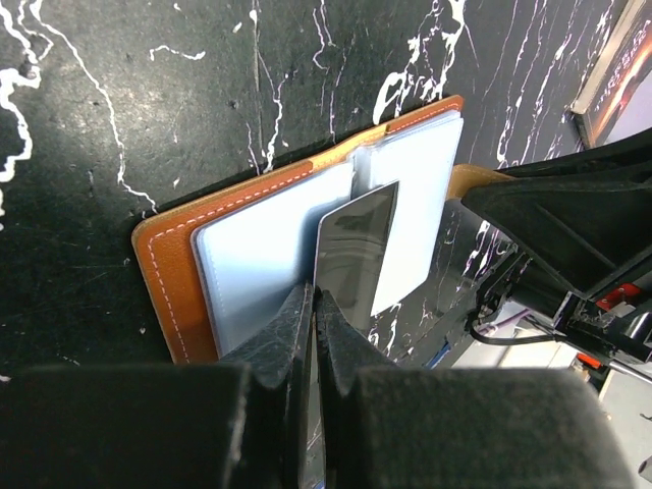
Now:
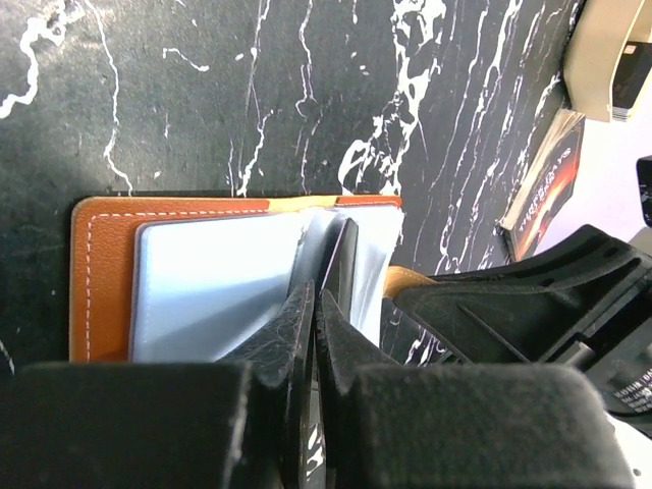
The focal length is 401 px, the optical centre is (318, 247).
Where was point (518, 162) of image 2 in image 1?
[596, 30]
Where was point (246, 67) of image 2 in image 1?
[247, 37]
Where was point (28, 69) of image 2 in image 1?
[16, 126]
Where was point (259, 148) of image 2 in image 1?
[279, 120]
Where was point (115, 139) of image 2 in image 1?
[125, 162]
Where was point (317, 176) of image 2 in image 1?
[348, 127]
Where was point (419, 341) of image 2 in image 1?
[476, 251]
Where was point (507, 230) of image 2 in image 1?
[579, 114]
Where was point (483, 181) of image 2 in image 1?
[549, 68]
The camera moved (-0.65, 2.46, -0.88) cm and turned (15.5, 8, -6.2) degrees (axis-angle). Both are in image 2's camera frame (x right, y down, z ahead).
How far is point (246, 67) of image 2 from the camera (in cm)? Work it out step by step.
In image 1: (247, 37)
Lens distortion: small
Without the rotation = (247, 37) rotated by (-15.5, -8, 6.2) degrees = (214, 148)
Shift in y = 148 - 67 = 81 px
Pixels from centre = 148 - 247 = -99 px
Depth = (focal length × move down - pixels from centre × move ahead) / shift = (401 × 2.46 - (-99) × (-0.88)) / 81 = (986.46 - 87.12) / 81 = 899.34 / 81 = 11.1 cm
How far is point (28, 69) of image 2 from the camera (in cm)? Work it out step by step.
In image 1: (16, 126)
Lens distortion: small
Without the rotation = (16, 126) rotated by (-15.5, -8, 6.2) degrees = (-50, 194)
Shift in y = 194 - 69 = 125 px
Pixels from centre = 194 - 247 = -53 px
Depth = (focal length × move down - pixels from centre × move ahead) / shift = (401 × 2.46 - (-53) × (-0.88)) / 125 = (986.46 - 46.64) / 125 = 939.82 / 125 = 7.5 cm
